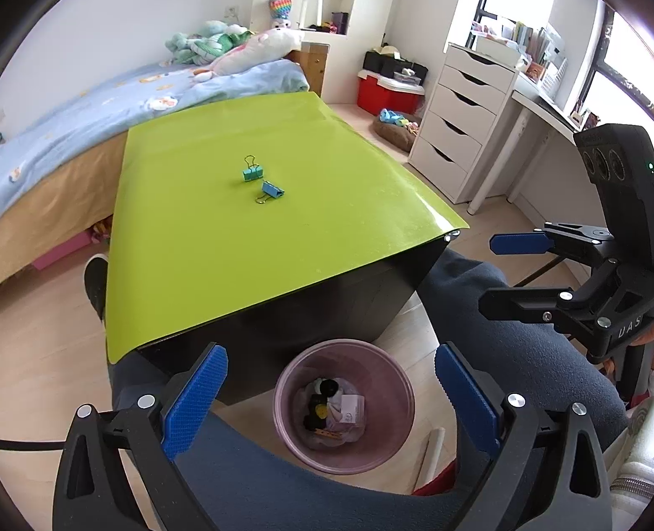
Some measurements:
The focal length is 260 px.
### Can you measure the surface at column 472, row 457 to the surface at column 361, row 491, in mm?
It comes to 103 millimetres.

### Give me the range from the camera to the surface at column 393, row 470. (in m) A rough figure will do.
Around 0.42 metres.

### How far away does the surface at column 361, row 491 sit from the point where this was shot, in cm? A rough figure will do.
Its depth is about 16 centimetres.

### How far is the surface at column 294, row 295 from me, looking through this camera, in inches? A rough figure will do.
Roughly 9 inches.

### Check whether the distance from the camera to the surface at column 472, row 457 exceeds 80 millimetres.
yes

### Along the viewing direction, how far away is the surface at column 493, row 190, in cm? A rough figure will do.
Roughly 112 centimetres.

